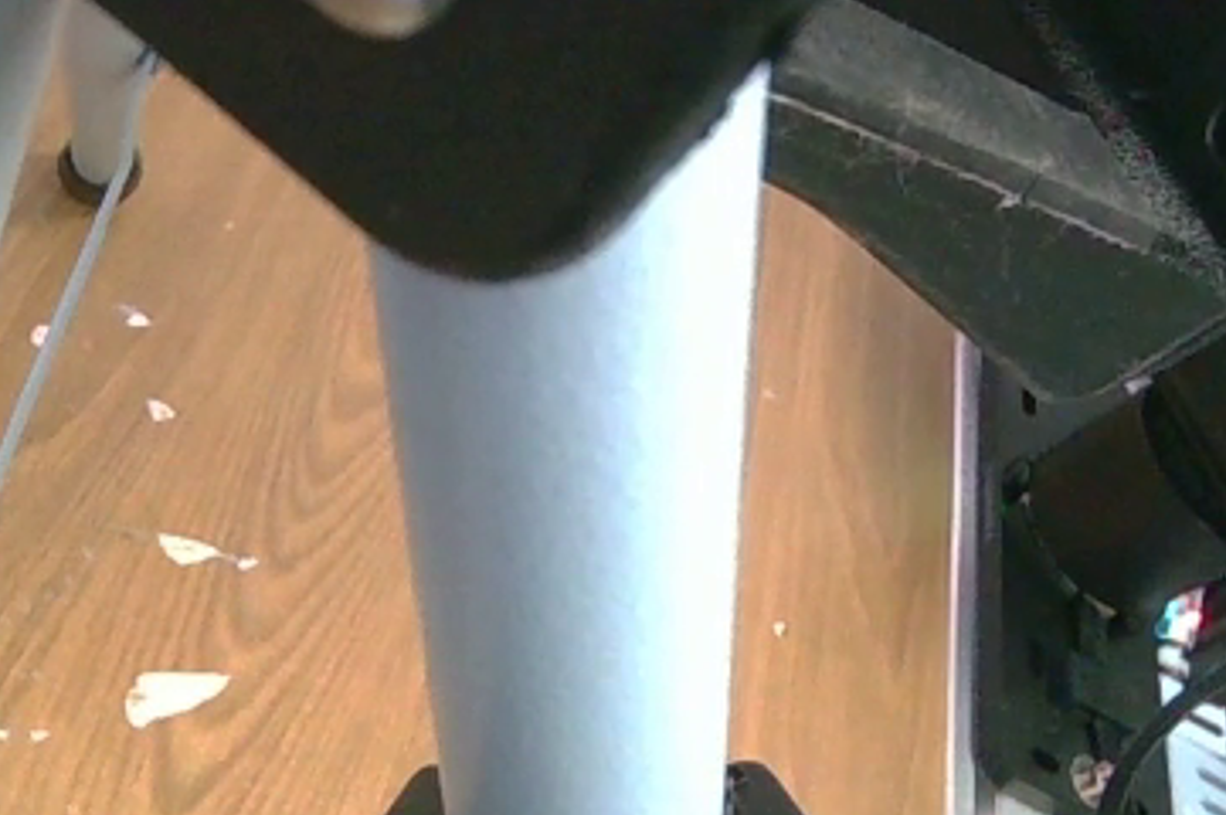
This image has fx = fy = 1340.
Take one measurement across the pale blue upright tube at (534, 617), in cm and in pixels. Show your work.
True span ≈ 1.4 cm
Edges: (420, 611), (732, 628)
Span in the image = √((732 − 420)² + (628 − 611)²) = 312 px
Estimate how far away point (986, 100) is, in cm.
9.2
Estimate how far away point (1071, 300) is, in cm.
10.3
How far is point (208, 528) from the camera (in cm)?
30.7
